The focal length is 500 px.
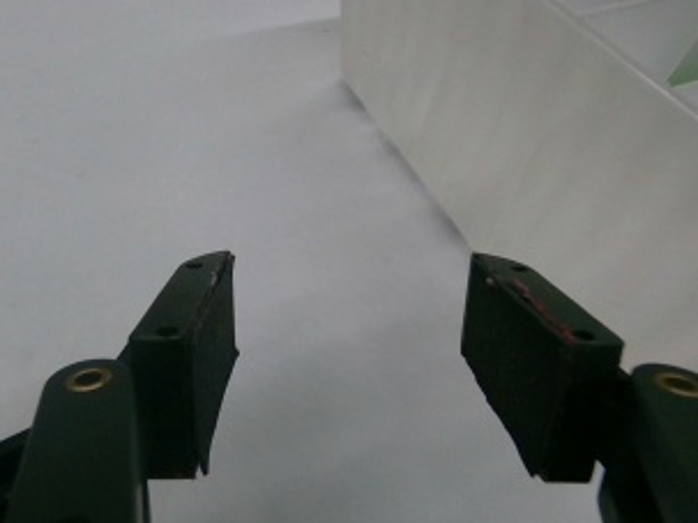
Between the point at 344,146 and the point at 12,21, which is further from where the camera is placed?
the point at 12,21

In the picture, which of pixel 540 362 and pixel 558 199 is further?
pixel 558 199

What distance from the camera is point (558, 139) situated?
0.447ft

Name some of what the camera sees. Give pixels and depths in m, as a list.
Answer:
- tray wall [551, 134]: 0.138 m

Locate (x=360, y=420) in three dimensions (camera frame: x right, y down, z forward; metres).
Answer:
(0.003, 0.047, 0.149)

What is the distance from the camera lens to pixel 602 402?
2.98 inches

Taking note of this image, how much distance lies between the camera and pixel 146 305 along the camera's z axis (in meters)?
0.162

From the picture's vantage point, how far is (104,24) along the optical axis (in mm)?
255

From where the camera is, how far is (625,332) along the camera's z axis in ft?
0.441

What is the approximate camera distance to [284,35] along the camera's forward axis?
265 mm

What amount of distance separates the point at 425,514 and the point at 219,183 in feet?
0.452

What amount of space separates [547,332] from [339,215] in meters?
0.125

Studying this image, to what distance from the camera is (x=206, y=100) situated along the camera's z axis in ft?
0.744

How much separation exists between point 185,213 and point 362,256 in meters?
0.070

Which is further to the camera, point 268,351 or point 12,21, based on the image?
point 12,21

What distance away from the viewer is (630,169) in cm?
11.9

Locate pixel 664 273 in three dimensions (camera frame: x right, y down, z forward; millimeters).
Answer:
(71, 3, 119)

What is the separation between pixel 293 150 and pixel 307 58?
70mm
